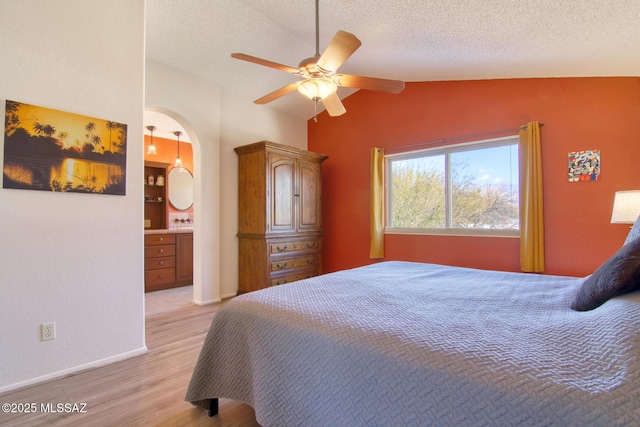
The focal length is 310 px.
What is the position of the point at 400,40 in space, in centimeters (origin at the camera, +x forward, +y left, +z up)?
(279, -72, 156)

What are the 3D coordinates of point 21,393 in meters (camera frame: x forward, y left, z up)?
(1.85, 1.78, -1.07)

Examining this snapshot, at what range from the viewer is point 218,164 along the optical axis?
389 cm

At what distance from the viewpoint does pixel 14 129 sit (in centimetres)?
188

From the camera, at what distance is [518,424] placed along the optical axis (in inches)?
29.3

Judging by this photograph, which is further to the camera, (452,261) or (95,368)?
(452,261)

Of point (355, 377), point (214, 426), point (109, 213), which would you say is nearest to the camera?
point (355, 377)

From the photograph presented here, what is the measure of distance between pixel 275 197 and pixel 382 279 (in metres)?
2.22

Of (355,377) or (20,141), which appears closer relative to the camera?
(355,377)

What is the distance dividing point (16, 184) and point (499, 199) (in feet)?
13.6

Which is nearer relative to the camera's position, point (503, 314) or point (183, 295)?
point (503, 314)

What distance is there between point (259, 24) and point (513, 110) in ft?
9.05

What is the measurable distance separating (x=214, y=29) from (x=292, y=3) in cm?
86

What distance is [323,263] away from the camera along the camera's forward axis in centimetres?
475

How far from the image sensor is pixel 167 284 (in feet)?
14.8

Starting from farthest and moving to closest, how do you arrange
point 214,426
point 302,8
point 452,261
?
1. point 452,261
2. point 302,8
3. point 214,426

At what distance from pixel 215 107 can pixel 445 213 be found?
313 cm

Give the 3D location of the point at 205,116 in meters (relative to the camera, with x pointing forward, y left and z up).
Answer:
(3.76, 1.39, 1.18)

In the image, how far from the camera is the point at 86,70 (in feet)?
7.11

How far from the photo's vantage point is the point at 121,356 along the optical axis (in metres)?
2.29

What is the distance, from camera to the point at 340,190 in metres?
4.65

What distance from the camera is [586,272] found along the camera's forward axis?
2926 millimetres

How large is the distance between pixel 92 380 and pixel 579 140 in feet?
14.5
